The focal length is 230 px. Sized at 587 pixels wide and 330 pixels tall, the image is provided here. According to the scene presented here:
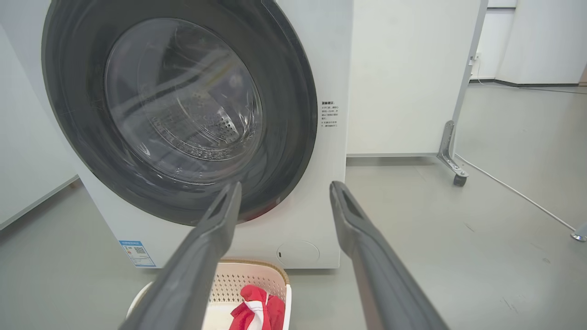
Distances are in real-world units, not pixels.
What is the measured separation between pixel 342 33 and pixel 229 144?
1.019 ft

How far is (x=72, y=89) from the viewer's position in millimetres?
407

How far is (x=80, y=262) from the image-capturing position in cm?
78.4

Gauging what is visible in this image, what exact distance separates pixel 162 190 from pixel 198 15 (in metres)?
0.361

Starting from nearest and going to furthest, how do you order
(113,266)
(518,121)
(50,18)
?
(50,18) → (113,266) → (518,121)

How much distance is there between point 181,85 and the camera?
45.4 centimetres

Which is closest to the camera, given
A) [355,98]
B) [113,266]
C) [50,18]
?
[50,18]

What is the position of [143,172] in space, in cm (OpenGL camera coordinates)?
(-33.7, 2.1, -50.4)

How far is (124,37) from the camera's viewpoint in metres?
0.378

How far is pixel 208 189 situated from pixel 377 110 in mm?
877

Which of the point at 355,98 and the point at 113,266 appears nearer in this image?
the point at 113,266

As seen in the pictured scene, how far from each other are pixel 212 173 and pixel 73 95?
293 mm

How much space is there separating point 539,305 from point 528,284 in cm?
6.5

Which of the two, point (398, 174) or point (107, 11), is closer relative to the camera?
point (107, 11)

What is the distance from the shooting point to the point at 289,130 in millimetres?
420

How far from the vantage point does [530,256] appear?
2.132 feet

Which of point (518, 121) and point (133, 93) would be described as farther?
point (518, 121)

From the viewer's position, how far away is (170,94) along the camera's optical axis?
18.22 inches

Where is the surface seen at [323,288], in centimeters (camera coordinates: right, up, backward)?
(8.4, -30.0, -62.6)

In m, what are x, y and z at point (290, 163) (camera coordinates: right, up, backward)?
(-0.006, 0.035, -0.444)

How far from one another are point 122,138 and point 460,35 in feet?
3.961

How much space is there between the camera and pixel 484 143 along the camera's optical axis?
1.373 metres

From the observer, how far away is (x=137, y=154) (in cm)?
49.4
